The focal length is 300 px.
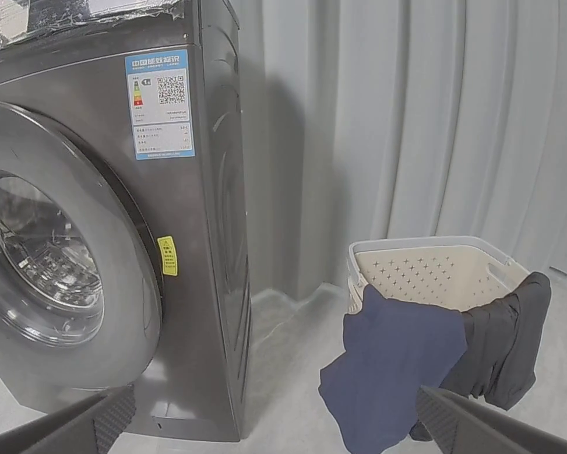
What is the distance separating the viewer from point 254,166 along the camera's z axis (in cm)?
87.2

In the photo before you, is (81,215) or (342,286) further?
(342,286)

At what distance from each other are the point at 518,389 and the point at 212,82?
76.2 cm

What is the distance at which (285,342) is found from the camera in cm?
85.5

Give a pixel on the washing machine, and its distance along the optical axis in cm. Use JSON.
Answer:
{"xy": [197, 280], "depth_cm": 37.2}

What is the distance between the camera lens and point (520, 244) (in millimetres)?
1080

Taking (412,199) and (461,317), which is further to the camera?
(412,199)

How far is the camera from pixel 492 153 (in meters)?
0.84

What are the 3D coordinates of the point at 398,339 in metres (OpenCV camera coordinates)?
(0.182, 0.175, 0.445)

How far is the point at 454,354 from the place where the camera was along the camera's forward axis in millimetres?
440

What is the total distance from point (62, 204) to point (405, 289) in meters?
0.74

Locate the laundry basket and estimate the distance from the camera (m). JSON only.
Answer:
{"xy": [436, 277], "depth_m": 0.735}

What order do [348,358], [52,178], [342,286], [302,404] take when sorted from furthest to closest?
1. [342,286]
2. [302,404]
3. [348,358]
4. [52,178]

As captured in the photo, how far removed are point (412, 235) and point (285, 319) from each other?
1.643 ft

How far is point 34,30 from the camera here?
0.23 meters

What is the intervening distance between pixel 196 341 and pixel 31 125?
0.35 meters

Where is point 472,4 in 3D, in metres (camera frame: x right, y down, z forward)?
(0.581, -0.678, 0.714)

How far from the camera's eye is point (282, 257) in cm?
100.1

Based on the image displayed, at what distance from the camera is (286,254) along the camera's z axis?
3.228ft
